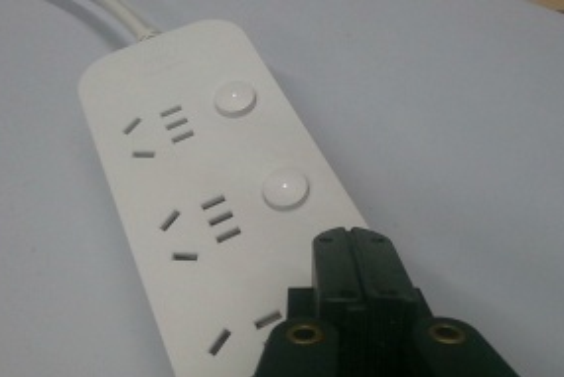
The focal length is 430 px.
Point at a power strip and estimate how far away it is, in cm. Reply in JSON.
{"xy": [227, 190], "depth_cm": 13.4}
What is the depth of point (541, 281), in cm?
15.0
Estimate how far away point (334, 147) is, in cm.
17.8
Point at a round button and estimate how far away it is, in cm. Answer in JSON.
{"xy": [235, 93], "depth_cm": 14.8}
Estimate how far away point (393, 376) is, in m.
0.07
